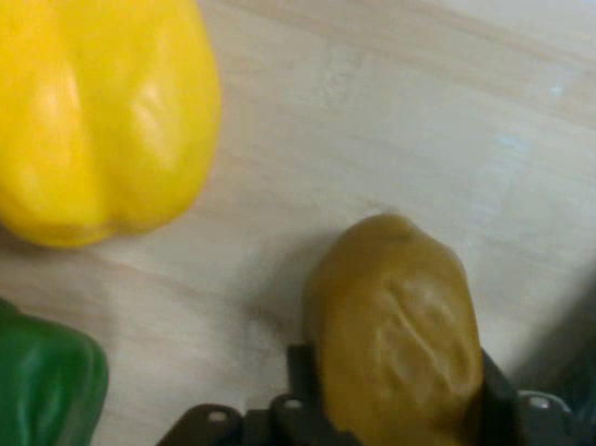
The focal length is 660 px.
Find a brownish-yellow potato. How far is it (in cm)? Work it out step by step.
Location: (391, 326)
Opposite edges: (317, 348), (479, 348)
Apparent size = 479 - 317 = 162 px
Real size ~ 3.8 cm
Distance = focal length * real size / apparent size = 660 * 3.8 / 162 = 15.5 cm
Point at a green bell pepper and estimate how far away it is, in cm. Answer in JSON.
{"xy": [18, 381], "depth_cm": 16.6}
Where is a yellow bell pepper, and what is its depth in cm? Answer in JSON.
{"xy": [81, 104], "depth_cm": 15.6}
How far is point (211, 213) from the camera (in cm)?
22.2
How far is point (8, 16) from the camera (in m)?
0.15
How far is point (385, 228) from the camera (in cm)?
18.2
